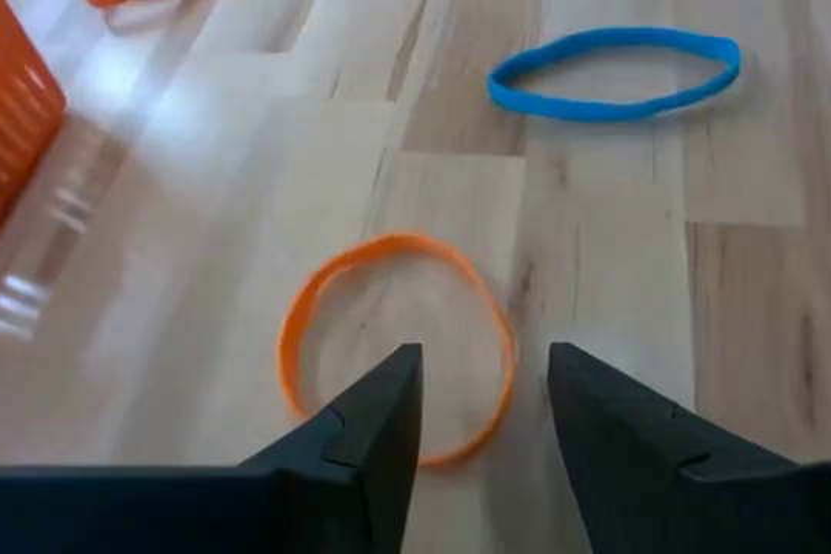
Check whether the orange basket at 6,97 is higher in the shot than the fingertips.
Yes
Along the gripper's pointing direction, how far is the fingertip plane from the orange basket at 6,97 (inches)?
2.7 inches
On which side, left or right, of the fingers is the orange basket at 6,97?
Left
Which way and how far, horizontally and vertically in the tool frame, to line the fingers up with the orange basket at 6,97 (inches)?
Left: 5.9 inches / up: 2.2 inches
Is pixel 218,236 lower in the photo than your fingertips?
No
